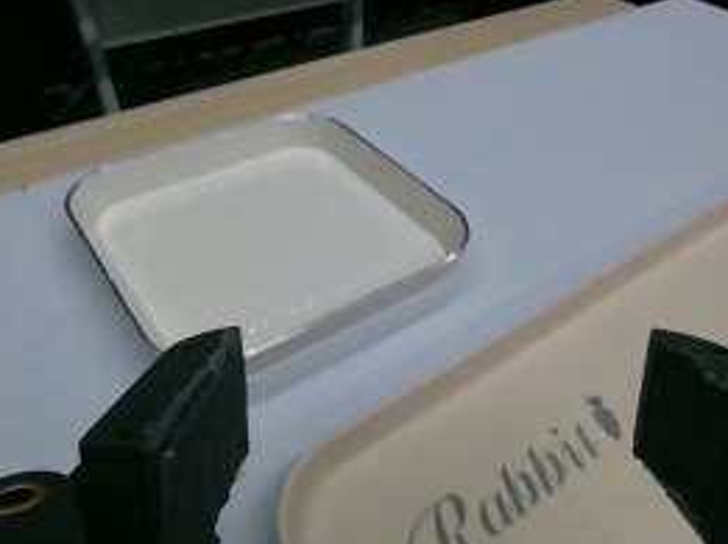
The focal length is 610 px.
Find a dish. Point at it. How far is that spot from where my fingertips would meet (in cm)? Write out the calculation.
Where the fingertips would meet: pixel (442, 369), depth ~ 11.4 cm
Dish: pixel (260, 238), depth ~ 30.7 cm
Ahead = object depth - fingertip depth = 30.7 - 11.4 = 19.3 cm
Right of the fingertips ~ -7.6 cm
Down from the fingertips ~ -5.4 cm
Straight-line distance = sqrt(ahead**2 + right**2 + down**2) = sqrt(19.3**2 + (-7.6)**2 + (-5.4)**2) = 21.4 cm
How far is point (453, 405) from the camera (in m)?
0.237
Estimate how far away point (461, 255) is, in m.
0.286
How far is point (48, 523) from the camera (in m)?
0.061
